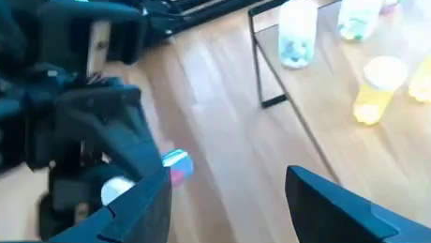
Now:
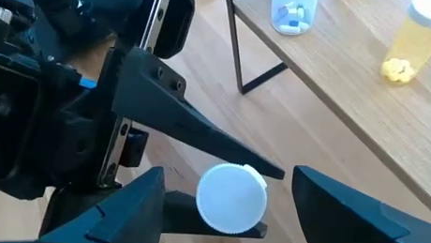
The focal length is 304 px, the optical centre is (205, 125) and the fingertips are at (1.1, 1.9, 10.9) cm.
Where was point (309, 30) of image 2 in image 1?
[306, 66]
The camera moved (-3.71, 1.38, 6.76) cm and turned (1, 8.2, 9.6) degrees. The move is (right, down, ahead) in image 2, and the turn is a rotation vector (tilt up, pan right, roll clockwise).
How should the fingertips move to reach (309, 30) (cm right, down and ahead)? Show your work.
Match in image 1: (306, 66)
Lens distortion: small
Corrected for the turn = (306, 66) rotated by (-1, -8.2, -9.6) degrees = (249, 62)
Shift in x = 249 - 309 = -60 px
Pixels from centre = 249 - 205 = 44 px
Depth = (focal length * move right - pixels from centre * move ahead) / shift = (304 * (-3.71) - 44 * 6.76) / (-60) = (-1127.84 - 297.44) / (-60) = -1425.28 / (-60) = 23.8 cm
Right of the camera = (x - centre x) * depth / focal length = (309 - 205) * 23.8 / 304 = 8.1 cm
Down from the camera = (y - centre y) * depth / focal length = (30 - 125) * 23.8 / 304 = -7.4 cm
Offset = (right, down, depth) - fingertips = (8.1, -7.4, 23.8) - (1.1, 1.9, 10.9) = (7.0, -9.3, 12.9) cm
Between the fingers? no
